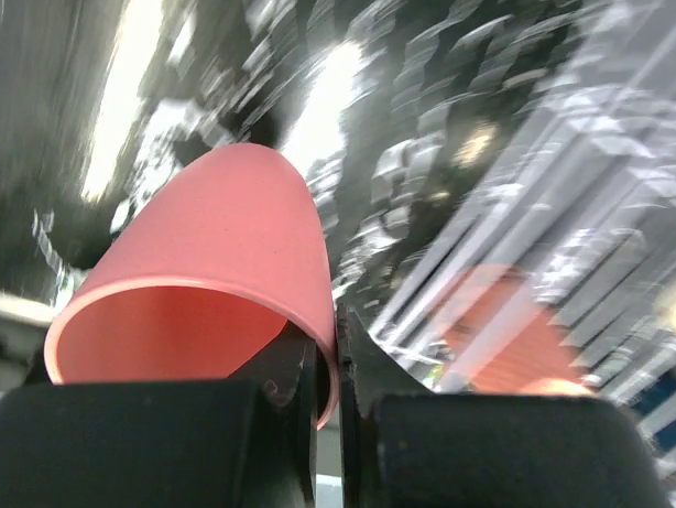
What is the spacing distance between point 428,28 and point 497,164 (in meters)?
0.096

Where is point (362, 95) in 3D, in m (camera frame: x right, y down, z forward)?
(0.014, -0.088, 0.240)

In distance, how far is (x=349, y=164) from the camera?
0.260m

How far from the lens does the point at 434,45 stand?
233mm

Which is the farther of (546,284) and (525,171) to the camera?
(546,284)

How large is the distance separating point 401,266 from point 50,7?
24.1cm

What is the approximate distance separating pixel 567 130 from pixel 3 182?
0.333 metres

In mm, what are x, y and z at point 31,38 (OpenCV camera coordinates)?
(-144, -101, 200)

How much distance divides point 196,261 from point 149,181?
172 millimetres

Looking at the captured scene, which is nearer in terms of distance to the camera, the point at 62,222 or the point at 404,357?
the point at 404,357

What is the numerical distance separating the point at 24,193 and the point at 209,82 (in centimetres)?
12.1

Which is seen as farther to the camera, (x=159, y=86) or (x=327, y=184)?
(x=327, y=184)

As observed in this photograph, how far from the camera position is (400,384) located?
78mm

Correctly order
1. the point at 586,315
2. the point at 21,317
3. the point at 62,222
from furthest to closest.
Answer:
1. the point at 586,315
2. the point at 21,317
3. the point at 62,222

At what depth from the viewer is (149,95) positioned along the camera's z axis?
0.726 ft

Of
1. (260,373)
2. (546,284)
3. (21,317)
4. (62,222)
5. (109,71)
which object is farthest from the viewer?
(546,284)

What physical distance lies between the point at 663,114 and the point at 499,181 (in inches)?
4.50

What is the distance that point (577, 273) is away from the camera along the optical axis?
1.114 ft

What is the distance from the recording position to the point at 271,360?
3.57 inches

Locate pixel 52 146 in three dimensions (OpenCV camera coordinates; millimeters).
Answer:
(-152, -57, 225)

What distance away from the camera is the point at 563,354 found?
23.1 cm

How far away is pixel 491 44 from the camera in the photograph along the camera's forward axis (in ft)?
0.781

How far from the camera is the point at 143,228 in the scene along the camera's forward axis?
11.0cm
